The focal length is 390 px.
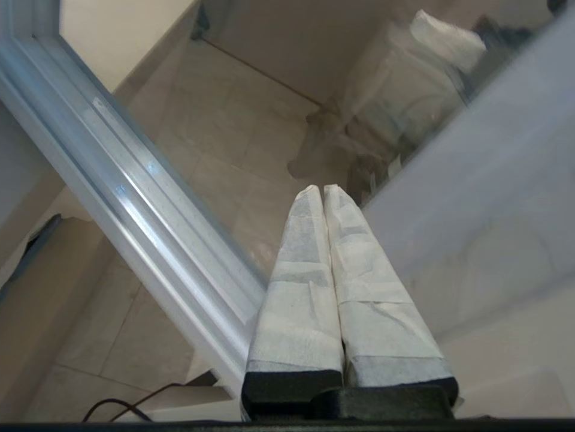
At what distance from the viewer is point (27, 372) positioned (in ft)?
2.154

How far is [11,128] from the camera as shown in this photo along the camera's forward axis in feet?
1.104

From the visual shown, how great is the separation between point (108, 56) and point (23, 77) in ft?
0.532

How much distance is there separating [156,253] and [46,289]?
621mm

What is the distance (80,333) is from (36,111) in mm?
960

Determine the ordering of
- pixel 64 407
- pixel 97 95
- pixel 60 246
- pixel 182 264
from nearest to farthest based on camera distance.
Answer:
pixel 182 264 < pixel 97 95 < pixel 60 246 < pixel 64 407

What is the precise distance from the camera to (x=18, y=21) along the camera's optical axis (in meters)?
0.309

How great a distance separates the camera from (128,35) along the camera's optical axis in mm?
491

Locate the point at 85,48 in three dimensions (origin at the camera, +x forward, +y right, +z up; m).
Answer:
(0.443, -0.228, 0.190)

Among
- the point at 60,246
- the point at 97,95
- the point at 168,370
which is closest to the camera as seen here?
the point at 97,95

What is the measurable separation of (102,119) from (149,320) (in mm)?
1039

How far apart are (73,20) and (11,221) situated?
0.289 m

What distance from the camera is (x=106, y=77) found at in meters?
0.431

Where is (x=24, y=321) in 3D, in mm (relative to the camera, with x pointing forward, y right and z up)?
(690, -468, -187)

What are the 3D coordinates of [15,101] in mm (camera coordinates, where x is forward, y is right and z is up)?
(309, -215, 90)

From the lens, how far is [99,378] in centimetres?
105.1

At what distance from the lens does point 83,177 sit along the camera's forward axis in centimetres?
26.6

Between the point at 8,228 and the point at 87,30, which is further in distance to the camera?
the point at 87,30

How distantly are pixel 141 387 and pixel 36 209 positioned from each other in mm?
921

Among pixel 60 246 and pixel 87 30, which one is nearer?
pixel 87 30

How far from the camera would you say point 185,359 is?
1.190 m

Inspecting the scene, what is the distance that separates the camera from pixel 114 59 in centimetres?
45.3
